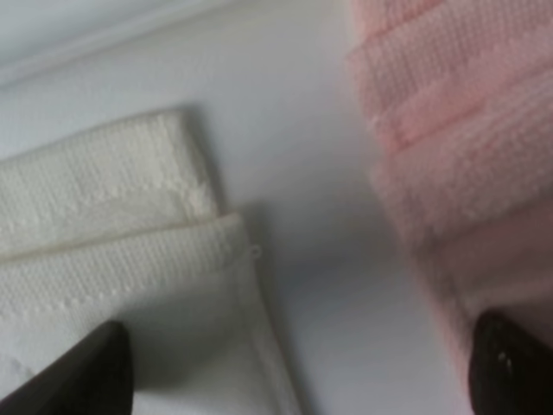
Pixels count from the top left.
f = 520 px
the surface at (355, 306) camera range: 5 inches
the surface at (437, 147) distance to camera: 4 inches
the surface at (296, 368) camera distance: 5 inches
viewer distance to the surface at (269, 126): 4 inches
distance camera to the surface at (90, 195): 4 inches
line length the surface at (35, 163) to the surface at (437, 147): 3 inches
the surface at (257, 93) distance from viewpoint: 4 inches
